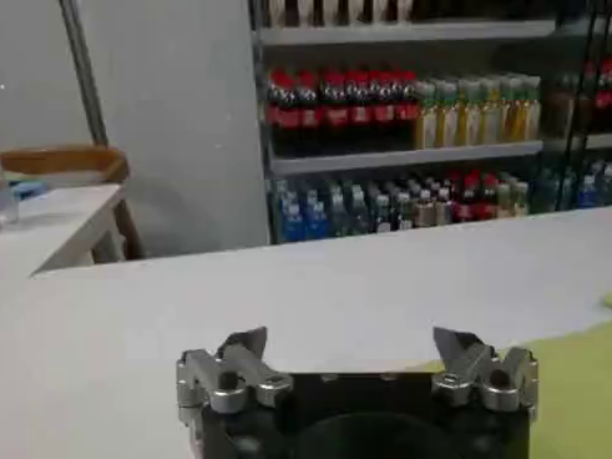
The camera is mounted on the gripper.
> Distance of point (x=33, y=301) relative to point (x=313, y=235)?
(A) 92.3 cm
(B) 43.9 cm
A
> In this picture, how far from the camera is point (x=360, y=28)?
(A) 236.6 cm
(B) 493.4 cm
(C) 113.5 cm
C
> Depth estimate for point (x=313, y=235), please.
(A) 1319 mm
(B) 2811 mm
A
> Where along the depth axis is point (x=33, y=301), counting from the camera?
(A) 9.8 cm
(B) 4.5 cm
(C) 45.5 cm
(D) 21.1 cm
C
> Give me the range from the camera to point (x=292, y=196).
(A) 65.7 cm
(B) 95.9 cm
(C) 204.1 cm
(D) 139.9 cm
D
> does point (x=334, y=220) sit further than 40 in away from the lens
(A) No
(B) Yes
B
